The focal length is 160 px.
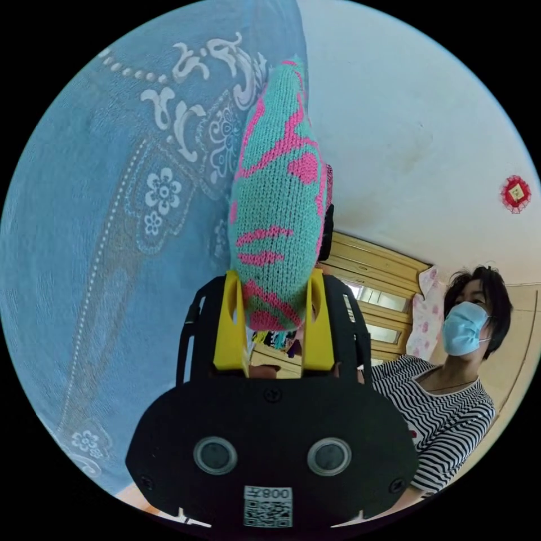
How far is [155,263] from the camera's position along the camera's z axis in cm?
7.9

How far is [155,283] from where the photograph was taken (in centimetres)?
8.4
